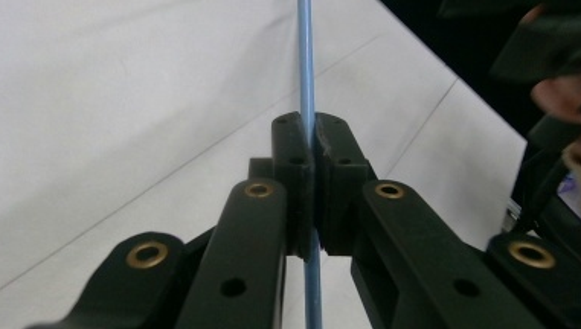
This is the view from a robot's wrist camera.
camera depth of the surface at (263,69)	240 mm
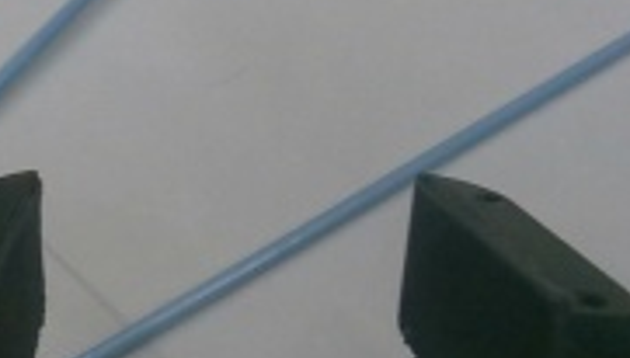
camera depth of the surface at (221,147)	197 mm
